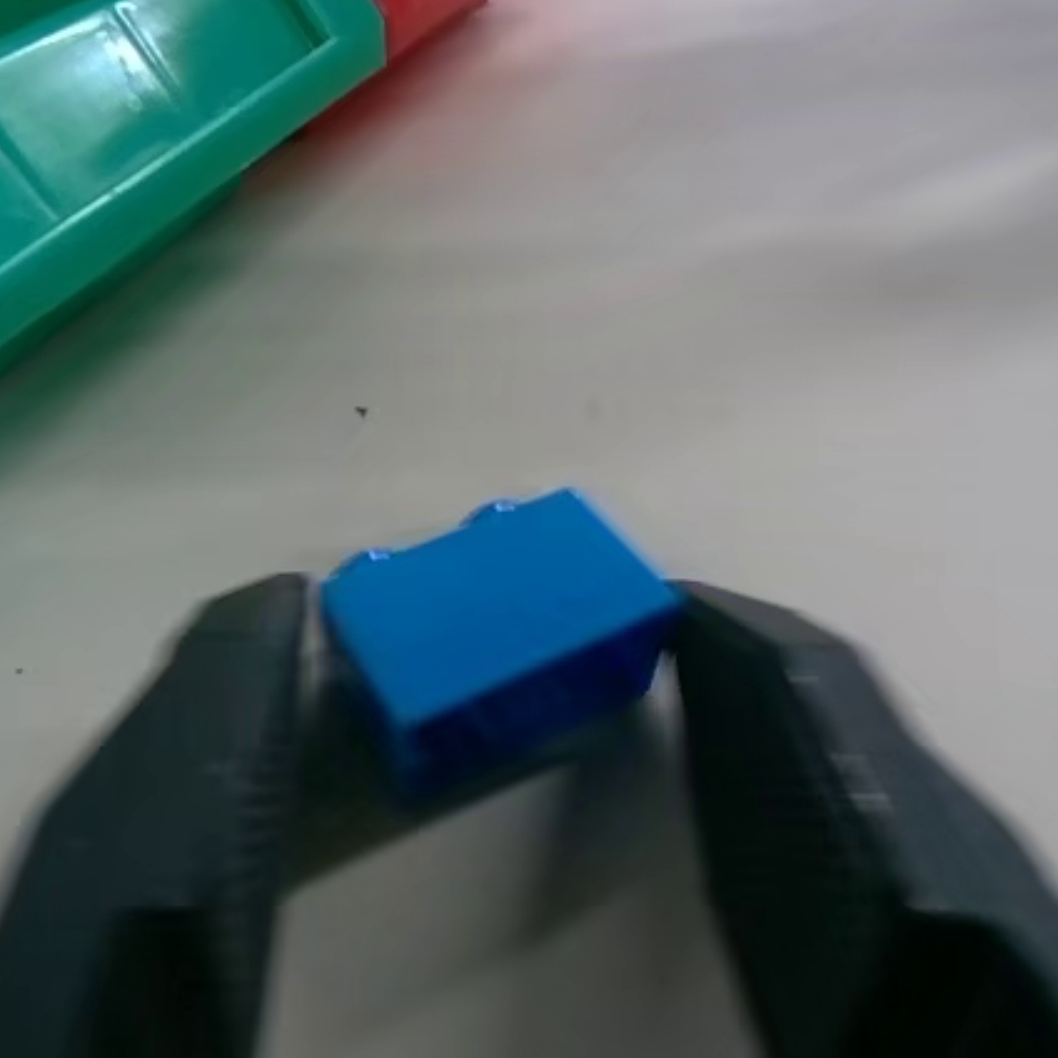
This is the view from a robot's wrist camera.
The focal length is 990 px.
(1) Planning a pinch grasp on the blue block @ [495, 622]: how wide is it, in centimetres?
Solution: Around 3.2 cm
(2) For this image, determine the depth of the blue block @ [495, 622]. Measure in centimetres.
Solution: Around 10.1 cm
